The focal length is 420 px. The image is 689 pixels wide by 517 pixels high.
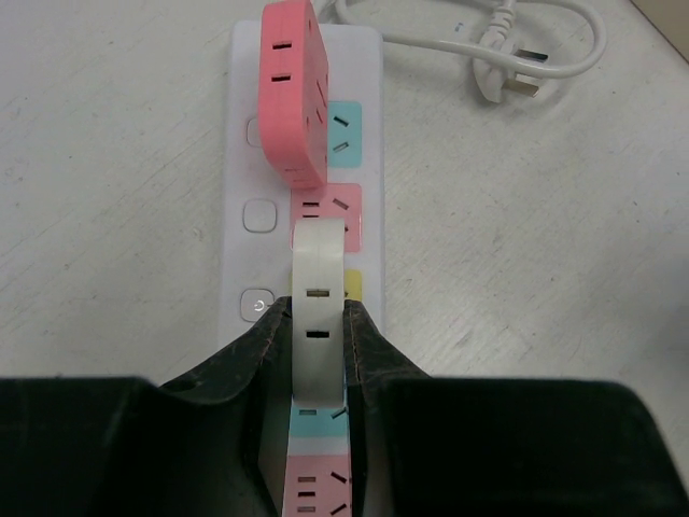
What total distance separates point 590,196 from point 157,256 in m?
0.25

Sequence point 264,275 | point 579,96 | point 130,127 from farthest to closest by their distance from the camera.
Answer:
point 579,96
point 130,127
point 264,275

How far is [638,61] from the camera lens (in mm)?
258

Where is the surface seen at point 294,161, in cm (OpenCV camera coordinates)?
(-1.6, -3.8, 15.9)

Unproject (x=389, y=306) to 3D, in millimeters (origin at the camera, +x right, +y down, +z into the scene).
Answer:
(29, 24, 229)

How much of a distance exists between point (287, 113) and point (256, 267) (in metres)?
0.09

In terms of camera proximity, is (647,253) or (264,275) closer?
(264,275)

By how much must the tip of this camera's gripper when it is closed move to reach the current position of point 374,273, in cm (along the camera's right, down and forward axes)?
(2.4, -1.2, 5.7)

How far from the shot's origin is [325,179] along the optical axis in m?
0.20

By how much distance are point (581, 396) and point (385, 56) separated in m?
0.25

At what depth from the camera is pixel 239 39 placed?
0.23m

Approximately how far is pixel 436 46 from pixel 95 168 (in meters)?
0.20

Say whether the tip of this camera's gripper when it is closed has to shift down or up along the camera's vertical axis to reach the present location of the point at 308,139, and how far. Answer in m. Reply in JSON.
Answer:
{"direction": "up", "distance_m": 0.062}

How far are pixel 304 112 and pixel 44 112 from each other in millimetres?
171

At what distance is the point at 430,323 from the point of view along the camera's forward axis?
9.07 inches

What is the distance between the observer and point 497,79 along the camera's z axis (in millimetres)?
225

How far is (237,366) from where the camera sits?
86 mm

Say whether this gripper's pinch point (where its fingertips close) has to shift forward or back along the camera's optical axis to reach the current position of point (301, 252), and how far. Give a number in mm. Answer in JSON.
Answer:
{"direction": "back", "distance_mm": 18}

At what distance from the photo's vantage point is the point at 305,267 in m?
0.13

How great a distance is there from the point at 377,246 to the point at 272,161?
0.07 m

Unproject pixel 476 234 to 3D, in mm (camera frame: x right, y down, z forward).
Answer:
(79, -16, 238)

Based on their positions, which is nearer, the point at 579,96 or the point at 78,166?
the point at 78,166

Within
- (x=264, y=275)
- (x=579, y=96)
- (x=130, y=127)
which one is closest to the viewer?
(x=264, y=275)

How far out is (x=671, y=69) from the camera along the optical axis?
0.850ft

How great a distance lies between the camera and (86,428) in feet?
0.10

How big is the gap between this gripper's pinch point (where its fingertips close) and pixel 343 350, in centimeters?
5.4
